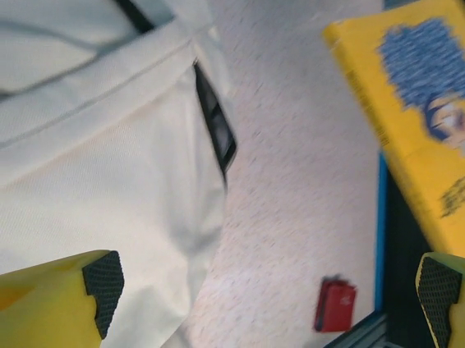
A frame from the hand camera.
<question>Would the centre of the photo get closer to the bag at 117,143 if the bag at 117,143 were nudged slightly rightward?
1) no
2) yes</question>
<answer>2</answer>
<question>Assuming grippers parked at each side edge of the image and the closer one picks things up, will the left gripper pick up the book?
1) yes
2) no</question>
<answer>2</answer>
